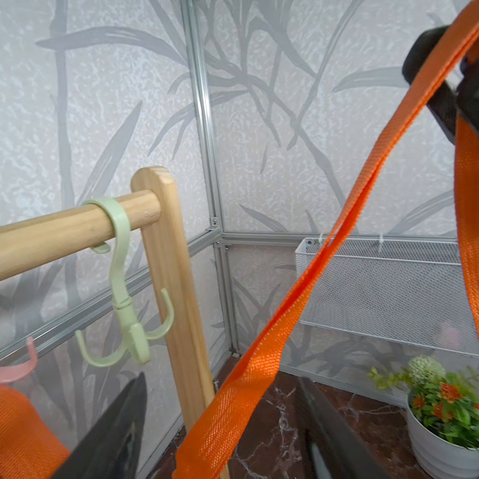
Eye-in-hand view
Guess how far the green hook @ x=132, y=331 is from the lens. 22.2 centimeters.
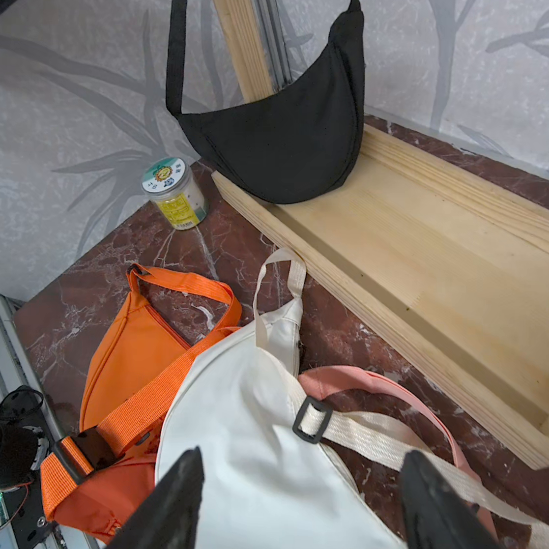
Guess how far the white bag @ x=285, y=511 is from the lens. 26.7 centimeters.
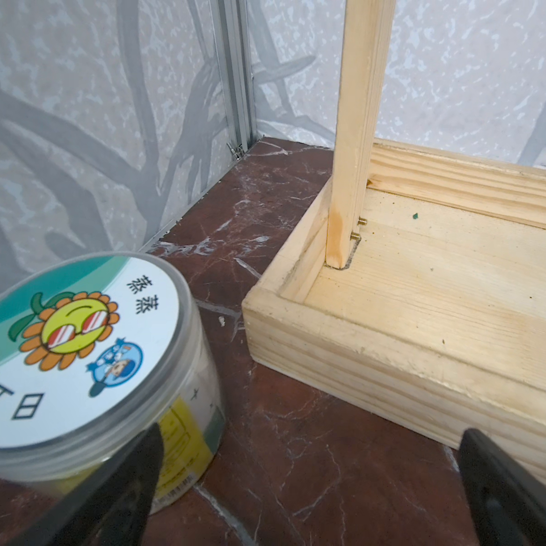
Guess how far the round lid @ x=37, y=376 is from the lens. 9.9 centimeters.
